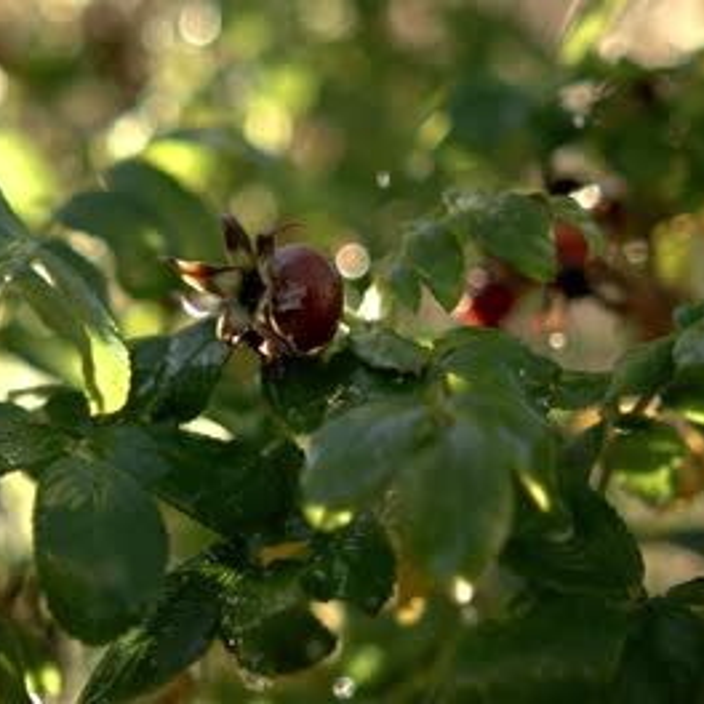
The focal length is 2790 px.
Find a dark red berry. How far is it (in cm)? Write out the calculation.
Position in the image: (302, 297)
Opposite edges: (294, 246), (313, 350)
Apparent size = √((313 − 294)² + (350 − 246)²) = 106 px
Real size ≈ 2.1 cm
Distance from the camera = focal length × real size / apparent size = 2790 × 2.1 / 106 = 55.3 cm
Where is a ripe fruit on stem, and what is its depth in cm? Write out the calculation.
Position in the image: (270, 292)
Opposite edges: (169, 260), (337, 326)
Apparent size = √((337 − 169)² + (326 − 260)²) = 180 px
Real size ≈ 3.7 cm
Distance from the camera = focal length × real size / apparent size = 2790 × 3.7 / 180 = 57.4 cm
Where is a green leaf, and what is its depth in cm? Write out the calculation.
Position in the image: (206, 476)
Opposite edges: (94, 441), (294, 502)
Apparent size = √((294 − 94)² + (502 − 441)²) = 209 px
Real size ≈ 4.1 cm
Distance from the camera = focal length × real size / apparent size = 2790 × 4.1 / 209 = 54.7 cm
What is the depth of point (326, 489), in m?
0.478
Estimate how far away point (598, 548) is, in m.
0.529
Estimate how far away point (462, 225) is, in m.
0.609
